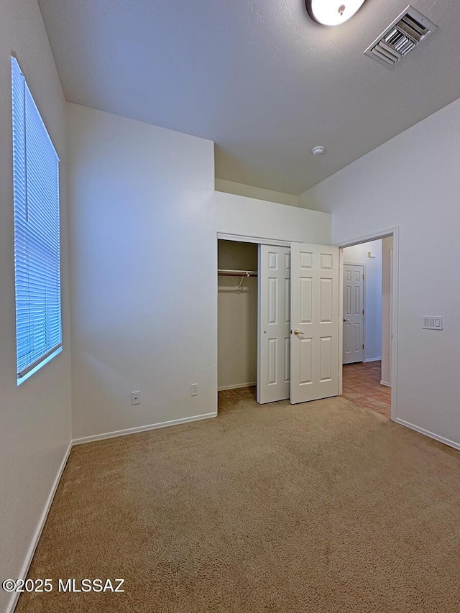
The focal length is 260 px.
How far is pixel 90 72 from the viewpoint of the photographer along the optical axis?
2.01 m

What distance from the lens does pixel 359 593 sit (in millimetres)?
1142

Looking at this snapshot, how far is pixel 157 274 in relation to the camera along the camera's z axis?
2629 millimetres

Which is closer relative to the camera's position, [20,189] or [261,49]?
[20,189]

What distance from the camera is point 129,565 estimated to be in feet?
4.15

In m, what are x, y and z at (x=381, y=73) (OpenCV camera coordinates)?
(1.19, -1.82, 2.04)

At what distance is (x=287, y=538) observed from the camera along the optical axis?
1.40 metres

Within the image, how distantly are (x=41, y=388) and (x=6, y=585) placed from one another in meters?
0.84

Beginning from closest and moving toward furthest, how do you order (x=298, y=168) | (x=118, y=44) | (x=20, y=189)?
(x=20, y=189) → (x=118, y=44) → (x=298, y=168)

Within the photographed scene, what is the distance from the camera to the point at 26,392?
1.32m

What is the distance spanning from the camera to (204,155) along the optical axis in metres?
2.83

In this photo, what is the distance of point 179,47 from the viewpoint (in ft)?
5.98

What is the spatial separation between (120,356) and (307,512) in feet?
6.34

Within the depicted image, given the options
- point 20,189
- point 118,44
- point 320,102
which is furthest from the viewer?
point 320,102

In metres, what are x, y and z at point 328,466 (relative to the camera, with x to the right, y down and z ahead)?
(0.76, 1.24, 2.02)

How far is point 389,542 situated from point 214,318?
2139 millimetres

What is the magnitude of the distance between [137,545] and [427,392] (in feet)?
8.83

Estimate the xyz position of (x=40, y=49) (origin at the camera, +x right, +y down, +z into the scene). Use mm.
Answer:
(-1176, -1598, 1620)

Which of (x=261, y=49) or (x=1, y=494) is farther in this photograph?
(x=261, y=49)

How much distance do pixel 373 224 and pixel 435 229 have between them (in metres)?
0.68

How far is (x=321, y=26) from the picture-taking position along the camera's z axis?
170cm

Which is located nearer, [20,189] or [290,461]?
[20,189]

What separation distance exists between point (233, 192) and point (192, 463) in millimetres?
3408
